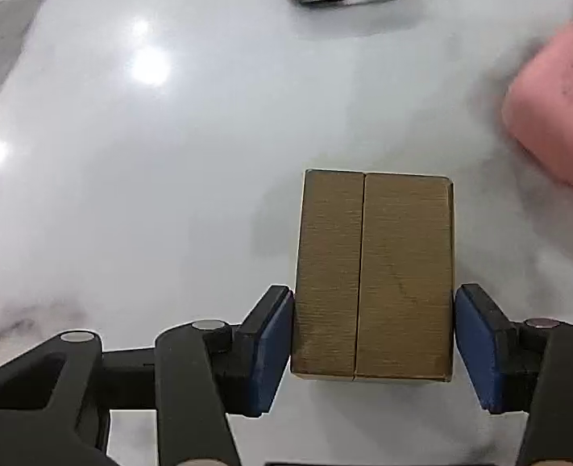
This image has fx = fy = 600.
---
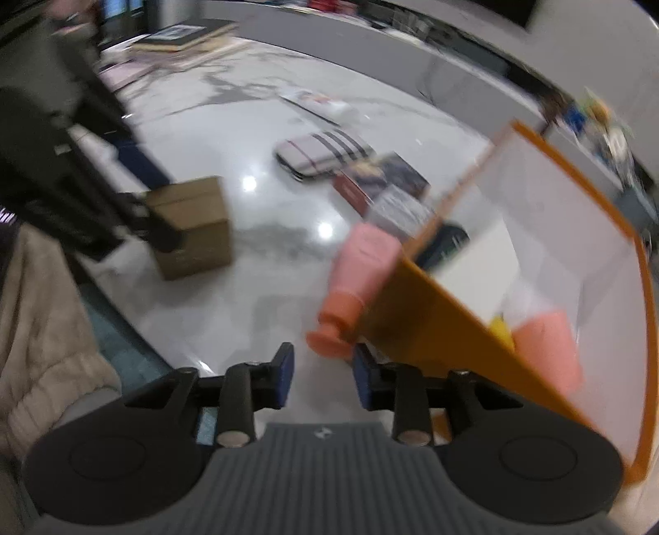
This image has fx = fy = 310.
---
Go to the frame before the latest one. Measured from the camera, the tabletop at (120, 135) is 26.2 centimetres away.
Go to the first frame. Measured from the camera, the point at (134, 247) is 24.6 centimetres away.
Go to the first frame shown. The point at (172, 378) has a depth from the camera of 8.9 centimetres.
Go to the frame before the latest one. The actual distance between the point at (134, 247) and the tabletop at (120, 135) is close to 5.3 centimetres.
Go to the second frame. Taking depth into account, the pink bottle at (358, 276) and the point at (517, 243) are 25.1 centimetres apart.
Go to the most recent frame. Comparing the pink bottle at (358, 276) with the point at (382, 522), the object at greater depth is the pink bottle at (358, 276).
